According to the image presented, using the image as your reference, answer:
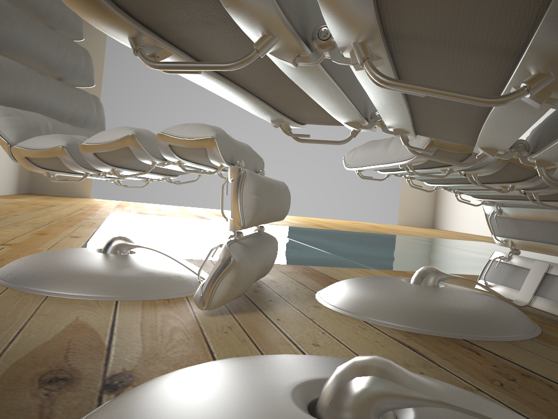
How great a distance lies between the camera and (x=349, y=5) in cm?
24

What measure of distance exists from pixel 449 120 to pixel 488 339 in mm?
689

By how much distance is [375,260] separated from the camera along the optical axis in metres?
2.26

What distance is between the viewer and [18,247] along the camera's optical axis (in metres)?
1.61

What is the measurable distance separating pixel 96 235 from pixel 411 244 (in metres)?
2.32

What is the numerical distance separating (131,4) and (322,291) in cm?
107

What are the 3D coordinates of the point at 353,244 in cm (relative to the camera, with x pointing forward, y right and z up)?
(309, 48, -31)

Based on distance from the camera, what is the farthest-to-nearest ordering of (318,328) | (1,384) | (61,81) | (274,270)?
(274,270), (61,81), (318,328), (1,384)

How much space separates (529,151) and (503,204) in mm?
988

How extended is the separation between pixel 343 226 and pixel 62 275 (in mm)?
4453

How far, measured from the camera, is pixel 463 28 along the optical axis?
9.5 inches

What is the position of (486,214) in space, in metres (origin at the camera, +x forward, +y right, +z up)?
(1.58, 0.68, -0.06)

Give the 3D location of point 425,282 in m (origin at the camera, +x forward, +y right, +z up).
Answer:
(1.22, 0.37, -0.22)

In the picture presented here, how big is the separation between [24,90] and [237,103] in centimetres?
84

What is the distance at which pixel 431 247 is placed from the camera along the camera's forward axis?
3470 millimetres

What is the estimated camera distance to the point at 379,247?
2988 mm

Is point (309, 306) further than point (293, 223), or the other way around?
point (293, 223)

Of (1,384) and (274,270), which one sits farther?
(274,270)

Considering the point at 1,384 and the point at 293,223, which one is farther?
the point at 293,223

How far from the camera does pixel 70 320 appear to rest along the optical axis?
844mm

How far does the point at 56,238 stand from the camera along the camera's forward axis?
195cm

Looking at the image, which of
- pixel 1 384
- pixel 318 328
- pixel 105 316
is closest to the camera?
pixel 1 384

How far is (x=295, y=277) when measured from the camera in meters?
1.55
